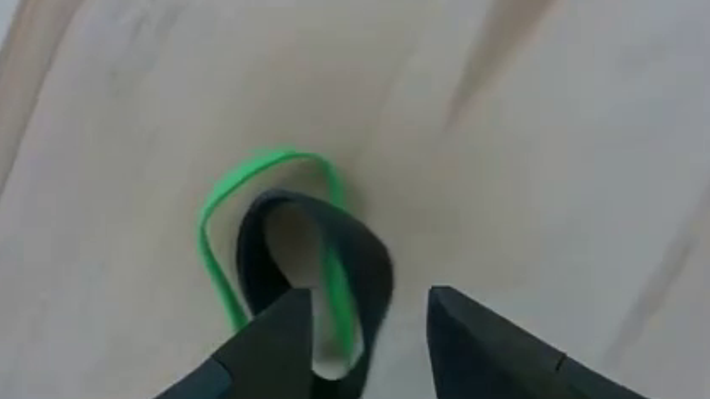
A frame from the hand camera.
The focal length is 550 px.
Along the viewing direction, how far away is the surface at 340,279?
5.6 inches
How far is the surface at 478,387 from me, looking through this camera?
3.1 inches
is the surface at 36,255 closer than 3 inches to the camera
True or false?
False
